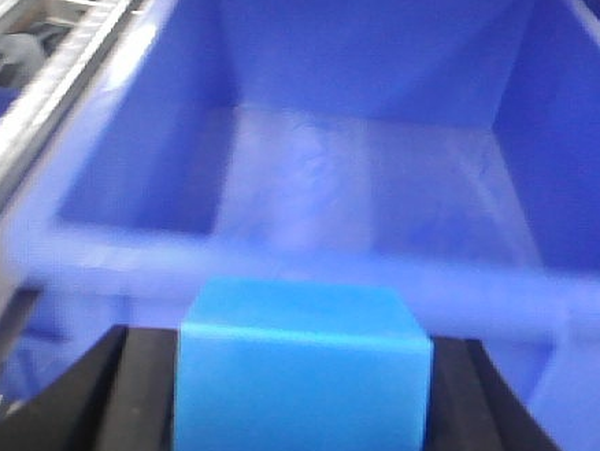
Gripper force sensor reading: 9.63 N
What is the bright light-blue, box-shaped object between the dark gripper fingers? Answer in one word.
Block
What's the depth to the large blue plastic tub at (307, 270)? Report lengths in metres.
0.289
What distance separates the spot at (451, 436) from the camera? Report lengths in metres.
0.090
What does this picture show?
A gripper with dark fingers holds a bright blue block in front of an open, empty-looking blue bin.
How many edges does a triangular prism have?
A triangular prism has nine edges.
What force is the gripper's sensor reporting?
The gripper's force sensor reports 9.63 N.
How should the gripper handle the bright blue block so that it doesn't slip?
Grip opposite sides firmly and evenly.
